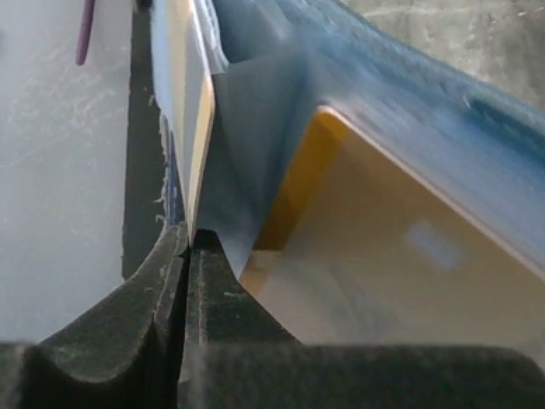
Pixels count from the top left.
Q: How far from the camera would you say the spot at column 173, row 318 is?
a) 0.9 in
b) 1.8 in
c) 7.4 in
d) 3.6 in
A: d) 3.6 in
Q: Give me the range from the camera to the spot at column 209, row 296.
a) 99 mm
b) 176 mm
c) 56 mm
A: a) 99 mm
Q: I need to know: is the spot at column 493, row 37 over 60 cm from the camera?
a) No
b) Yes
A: a) No
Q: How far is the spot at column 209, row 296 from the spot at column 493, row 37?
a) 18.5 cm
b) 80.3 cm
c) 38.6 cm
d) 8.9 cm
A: a) 18.5 cm
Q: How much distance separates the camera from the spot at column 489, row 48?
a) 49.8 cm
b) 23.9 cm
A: b) 23.9 cm
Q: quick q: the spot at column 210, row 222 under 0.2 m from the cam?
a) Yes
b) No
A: a) Yes
